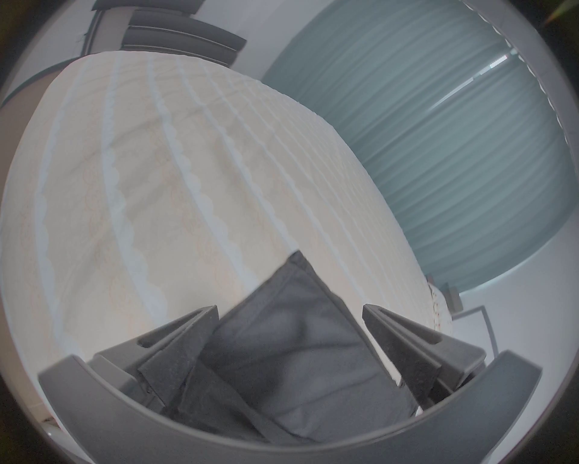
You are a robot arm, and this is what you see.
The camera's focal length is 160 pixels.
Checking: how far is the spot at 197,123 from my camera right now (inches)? 7 in
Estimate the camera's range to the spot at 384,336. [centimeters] 7 cm
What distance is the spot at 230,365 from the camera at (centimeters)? 9 cm
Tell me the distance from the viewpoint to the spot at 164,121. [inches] 6 in
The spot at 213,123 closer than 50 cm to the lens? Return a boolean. true
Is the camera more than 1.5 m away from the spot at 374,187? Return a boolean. false
